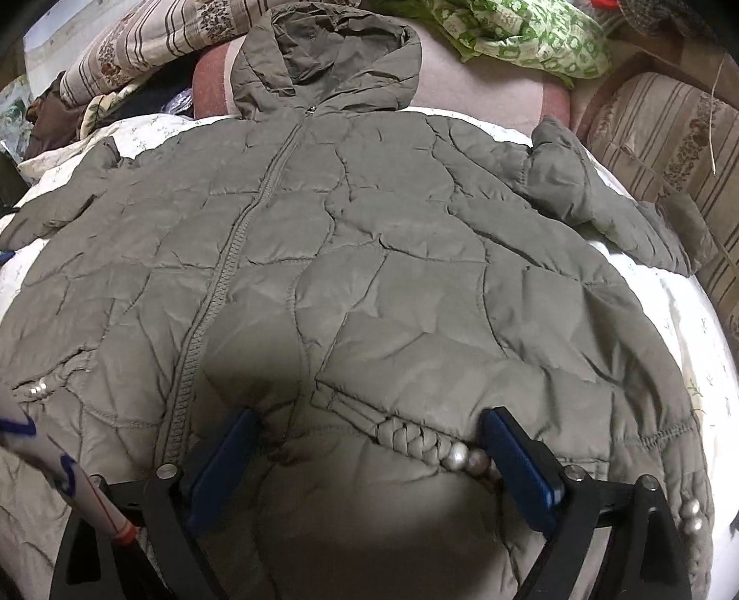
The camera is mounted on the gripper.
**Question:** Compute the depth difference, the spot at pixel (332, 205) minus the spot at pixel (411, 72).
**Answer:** -0.160 m

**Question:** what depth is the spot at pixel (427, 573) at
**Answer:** 0.065 m

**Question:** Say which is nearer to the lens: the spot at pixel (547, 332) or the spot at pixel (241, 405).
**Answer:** the spot at pixel (241, 405)

